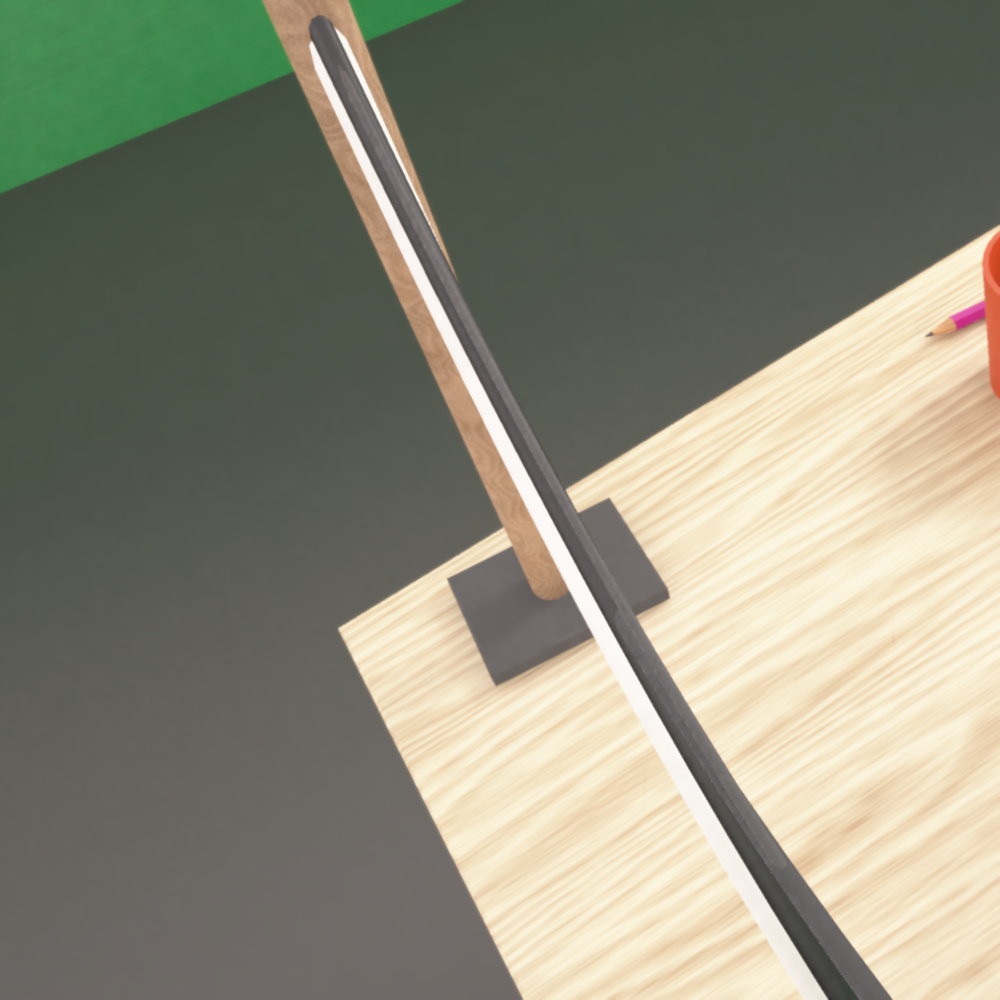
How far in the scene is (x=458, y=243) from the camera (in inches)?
83.10

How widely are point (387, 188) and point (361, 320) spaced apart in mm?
1769

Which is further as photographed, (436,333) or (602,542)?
(602,542)

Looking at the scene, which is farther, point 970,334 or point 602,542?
point 970,334

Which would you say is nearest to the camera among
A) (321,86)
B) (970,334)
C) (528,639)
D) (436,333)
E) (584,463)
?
(321,86)

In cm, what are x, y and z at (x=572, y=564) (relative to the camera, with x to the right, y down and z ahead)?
(2.4, 2.2, 33.6)

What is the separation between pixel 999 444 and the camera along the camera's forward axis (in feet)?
1.856

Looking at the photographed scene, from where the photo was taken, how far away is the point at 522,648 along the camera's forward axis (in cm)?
55.2

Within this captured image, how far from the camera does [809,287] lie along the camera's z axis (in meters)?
1.764

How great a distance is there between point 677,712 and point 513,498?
24.7 centimetres

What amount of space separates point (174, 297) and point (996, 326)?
2043mm

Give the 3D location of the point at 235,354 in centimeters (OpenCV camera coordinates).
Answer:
(-55.4, -30.5, 208.8)

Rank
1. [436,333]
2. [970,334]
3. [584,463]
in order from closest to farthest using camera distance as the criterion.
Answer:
[436,333] < [970,334] < [584,463]

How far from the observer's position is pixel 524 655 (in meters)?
0.549

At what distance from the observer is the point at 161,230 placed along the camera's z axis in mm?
2461

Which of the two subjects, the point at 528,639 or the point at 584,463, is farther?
the point at 584,463

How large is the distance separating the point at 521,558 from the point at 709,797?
294 mm

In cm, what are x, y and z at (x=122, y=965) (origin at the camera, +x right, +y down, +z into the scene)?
(-51.3, 63.3, 135.4)

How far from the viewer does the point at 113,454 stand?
2.000 m

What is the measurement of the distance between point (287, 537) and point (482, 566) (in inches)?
47.39

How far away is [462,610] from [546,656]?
0.058 metres

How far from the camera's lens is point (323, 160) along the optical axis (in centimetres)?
245.4

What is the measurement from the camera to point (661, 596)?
0.556 m
